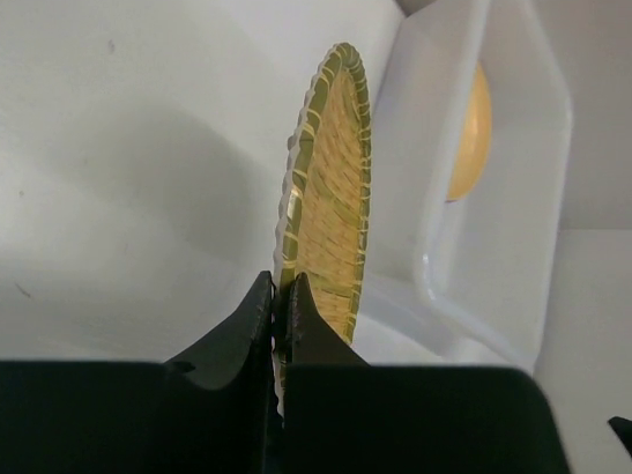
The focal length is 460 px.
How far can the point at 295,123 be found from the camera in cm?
42.7

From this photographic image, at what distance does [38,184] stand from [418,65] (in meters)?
0.378

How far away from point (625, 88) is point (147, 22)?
0.612m

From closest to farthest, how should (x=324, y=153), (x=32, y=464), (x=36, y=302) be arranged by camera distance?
1. (x=32, y=464)
2. (x=324, y=153)
3. (x=36, y=302)

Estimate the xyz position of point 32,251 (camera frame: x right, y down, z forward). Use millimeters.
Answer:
(-172, 9, 269)

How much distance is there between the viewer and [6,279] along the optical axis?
0.850ft

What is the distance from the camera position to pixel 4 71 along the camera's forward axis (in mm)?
255

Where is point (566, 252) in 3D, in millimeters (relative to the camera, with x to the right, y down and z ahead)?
(548, 34, 1003)

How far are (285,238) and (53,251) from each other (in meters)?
0.207

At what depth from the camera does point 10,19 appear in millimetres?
257

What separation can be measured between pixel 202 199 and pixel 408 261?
0.172 m

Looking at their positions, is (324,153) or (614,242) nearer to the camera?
(324,153)

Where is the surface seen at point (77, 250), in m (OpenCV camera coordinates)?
(-0.154, 0.009, 0.288)

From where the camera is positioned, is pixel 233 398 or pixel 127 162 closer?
pixel 233 398

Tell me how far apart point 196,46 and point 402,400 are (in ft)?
1.207

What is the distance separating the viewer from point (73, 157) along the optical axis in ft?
0.932

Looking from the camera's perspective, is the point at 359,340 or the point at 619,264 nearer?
the point at 359,340

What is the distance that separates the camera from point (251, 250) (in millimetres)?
393

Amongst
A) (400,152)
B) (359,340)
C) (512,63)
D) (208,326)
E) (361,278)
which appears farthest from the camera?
(512,63)

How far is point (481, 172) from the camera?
69.0 cm

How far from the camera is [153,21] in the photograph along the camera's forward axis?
32.1cm

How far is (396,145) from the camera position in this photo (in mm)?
448

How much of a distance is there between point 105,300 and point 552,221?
0.553 meters
